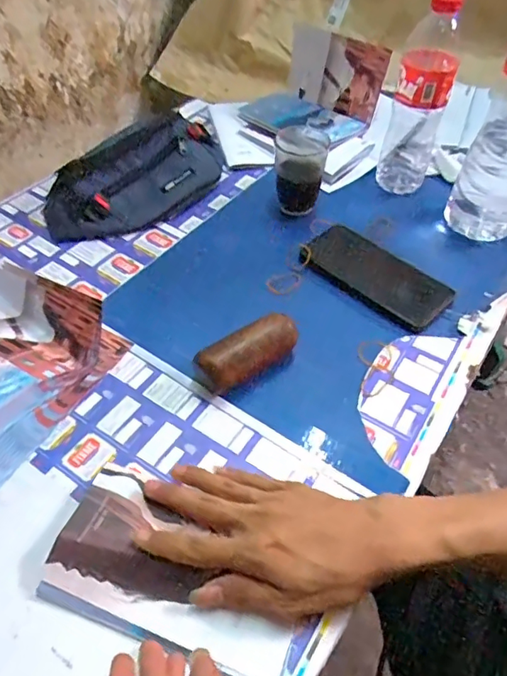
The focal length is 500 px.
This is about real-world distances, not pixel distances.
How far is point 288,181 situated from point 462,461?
974 mm

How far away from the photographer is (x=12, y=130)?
70.3 cm

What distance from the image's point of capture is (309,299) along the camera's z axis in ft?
1.770

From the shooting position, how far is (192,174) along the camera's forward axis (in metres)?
0.659

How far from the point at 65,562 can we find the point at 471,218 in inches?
22.08

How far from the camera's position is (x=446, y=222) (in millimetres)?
625

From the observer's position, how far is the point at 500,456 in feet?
4.229

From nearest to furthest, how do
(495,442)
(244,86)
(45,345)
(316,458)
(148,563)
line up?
(148,563), (316,458), (45,345), (244,86), (495,442)

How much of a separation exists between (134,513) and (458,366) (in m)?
0.326

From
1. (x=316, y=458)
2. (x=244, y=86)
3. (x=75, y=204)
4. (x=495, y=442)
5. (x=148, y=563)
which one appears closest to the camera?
(x=148, y=563)

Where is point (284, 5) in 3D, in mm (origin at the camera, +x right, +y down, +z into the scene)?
(52, -561, 840)

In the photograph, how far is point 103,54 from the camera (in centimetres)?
77.7

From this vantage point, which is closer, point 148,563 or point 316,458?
point 148,563

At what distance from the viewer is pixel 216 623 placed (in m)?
0.334

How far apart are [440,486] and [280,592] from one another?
1000 millimetres

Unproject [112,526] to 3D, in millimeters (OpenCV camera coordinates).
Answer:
(-103, 138, 363)

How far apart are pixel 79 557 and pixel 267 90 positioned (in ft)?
2.652

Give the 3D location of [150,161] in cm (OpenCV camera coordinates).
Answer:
(-13.1, -22.4, 63.1)

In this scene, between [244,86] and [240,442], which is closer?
[240,442]

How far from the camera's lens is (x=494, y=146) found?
0.545 meters

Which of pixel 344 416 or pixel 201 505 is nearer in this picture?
pixel 201 505

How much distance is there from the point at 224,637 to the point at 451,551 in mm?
160

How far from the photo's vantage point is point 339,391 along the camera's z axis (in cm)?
47.0
